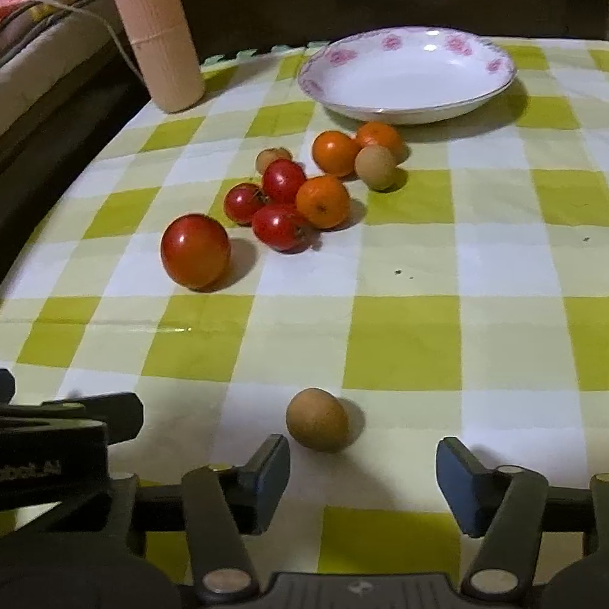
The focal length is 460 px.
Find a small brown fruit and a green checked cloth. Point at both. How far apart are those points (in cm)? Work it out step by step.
Small brown fruit: at (317, 419), depth ≈ 18.2 cm
Green checked cloth: at (577, 293), depth ≈ 22.2 cm
Difference across the image ≈ 14.5 cm
Depth difference = 22.2 − 18.2 = 4.0 cm
Straight-line distance = √(difference across the image² + depth difference²) = √(14.5² + 4.0²) = 15.0 cm
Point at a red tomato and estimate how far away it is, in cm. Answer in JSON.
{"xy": [194, 246], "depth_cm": 23.1}
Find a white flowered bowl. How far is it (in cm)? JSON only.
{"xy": [394, 75], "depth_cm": 36.4}
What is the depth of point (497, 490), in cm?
9.5
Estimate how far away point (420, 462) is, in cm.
18.5
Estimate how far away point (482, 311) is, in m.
0.225
